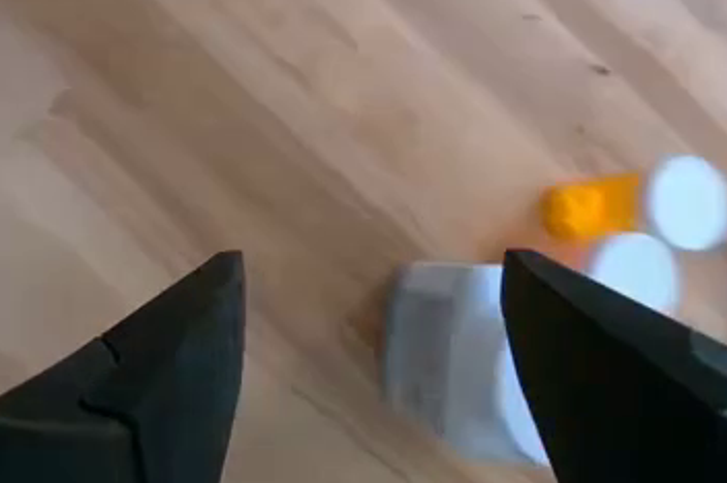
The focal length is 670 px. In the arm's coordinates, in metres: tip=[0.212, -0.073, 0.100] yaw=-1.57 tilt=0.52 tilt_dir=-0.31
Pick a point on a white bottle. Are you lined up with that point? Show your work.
White bottle: at (476, 337)
Where the gripper would land: (295, 263)
Gap right in the image ≈ 0.037 m
Gap up in the image ≈ -0.017 m
Image right, in the arm's axes = (cos(yaw), sin(yaw)) = (cos(-1.57), sin(-1.57)) = (0.001, -1.000)
Image up, in the arm's axes = (-sin(yaw), cos(yaw)) = (1.000, 0.001)
Move = gap right × image right + gap up × image up = 0.037 × (0.001, -1.000) + (-0.017) × (1.000, 0.001) = (-0.017, -0.037) m
Goal = tip + move = (0.212, -0.073) + (-0.017, -0.037) = (0.195, -0.110) m
Length of the move = √((-0.017)² + (-0.037)²) = 0.041 m
Lined up (within 0.02 m)? 0.041 ≥ 0.02, so no
